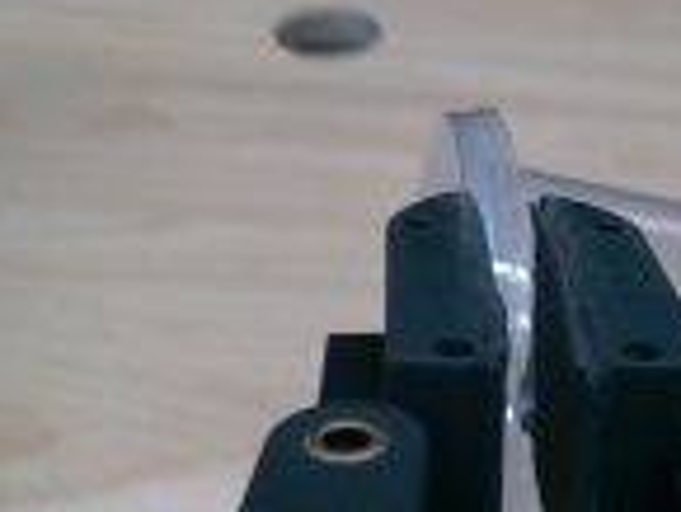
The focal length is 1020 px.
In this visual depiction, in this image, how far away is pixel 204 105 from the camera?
0.42m

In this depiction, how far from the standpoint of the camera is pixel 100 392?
11.78 inches

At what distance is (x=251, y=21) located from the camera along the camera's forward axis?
48.3 centimetres

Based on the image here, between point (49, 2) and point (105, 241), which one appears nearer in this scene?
point (105, 241)

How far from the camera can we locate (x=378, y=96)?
42.5 centimetres

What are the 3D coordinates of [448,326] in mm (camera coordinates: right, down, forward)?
(9, 6, 84)

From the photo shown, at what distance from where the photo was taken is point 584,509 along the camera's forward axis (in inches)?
3.12

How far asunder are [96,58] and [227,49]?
58mm

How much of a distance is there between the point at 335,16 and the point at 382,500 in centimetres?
43.7

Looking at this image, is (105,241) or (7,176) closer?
(105,241)

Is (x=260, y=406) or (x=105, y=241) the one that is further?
(x=105, y=241)

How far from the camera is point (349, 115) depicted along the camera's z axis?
41.4 centimetres

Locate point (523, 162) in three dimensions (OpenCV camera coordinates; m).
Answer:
(0.070, -0.036, 0.383)

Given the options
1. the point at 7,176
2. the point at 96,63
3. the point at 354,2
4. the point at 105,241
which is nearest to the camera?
the point at 105,241

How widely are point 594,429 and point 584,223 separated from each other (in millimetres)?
30

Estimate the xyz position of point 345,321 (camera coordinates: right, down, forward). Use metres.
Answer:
(0.002, 0.020, 0.318)

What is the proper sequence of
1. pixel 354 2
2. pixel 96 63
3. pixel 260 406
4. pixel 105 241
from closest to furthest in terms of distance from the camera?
pixel 260 406, pixel 105 241, pixel 96 63, pixel 354 2

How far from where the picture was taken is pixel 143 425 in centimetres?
28.9

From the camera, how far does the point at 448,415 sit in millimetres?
79

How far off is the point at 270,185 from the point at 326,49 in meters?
0.11

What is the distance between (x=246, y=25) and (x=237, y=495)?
0.27 meters

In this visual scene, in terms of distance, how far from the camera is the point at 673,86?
16.67 inches

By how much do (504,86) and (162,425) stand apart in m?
0.22
